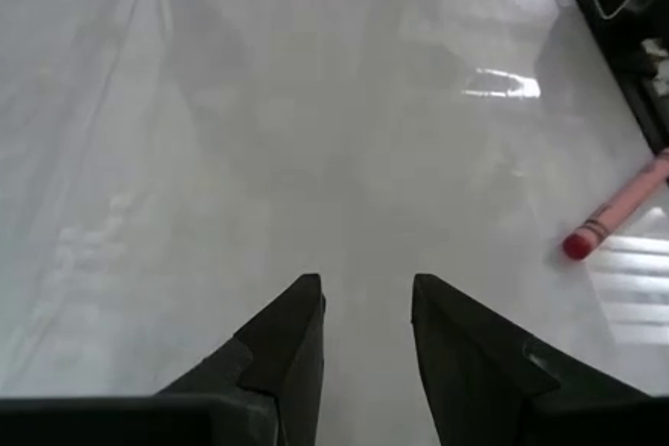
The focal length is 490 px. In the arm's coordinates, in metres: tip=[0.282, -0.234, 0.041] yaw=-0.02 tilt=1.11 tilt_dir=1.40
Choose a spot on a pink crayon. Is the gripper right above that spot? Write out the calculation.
Pink crayon: pixel (607, 218)
Going straight down, the gripper lands at: (328, 362)
Offset right in the image: about 0.096 m
Offset up in the image: about 0.055 m
Image right, in the arm's axes = (cos(yaw), sin(yaw)) = (cos(-0.02), sin(-0.02)) = (1.000, -0.020)
Image up, in the arm's axes = (-sin(yaw), cos(yaw)) = (0.020, 1.000)
Move = offset right * image right + offset up * image up = 0.096 * (1.000, -0.020) + 0.055 * (0.020, 1.000) = (0.097, 0.053) m
Goal = tip + move = (0.282, -0.234) + (0.097, 0.053) = (0.379, -0.181) m
Length of the move = sqrt(0.097^2 + 0.053^2) = 0.111 m
Lined up (within 0.02 m)? 0.111 >= 0.02, so no
